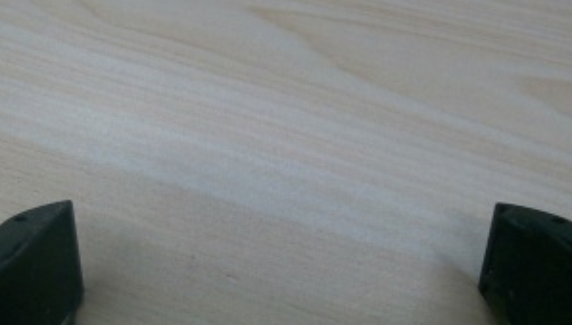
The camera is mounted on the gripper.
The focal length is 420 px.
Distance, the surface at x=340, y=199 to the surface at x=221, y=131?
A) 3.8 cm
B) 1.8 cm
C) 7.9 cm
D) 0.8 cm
A)
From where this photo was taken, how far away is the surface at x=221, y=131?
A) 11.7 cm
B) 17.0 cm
A)
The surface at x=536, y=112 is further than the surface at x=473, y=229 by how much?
2.1 cm
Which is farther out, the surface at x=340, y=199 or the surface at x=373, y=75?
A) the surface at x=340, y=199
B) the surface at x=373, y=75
B)
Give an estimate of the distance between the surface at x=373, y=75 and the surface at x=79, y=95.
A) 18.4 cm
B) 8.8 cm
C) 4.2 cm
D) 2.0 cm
B)
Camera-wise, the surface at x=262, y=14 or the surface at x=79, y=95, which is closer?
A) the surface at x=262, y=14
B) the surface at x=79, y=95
B)
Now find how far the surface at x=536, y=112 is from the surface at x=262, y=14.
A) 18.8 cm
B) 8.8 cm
B)
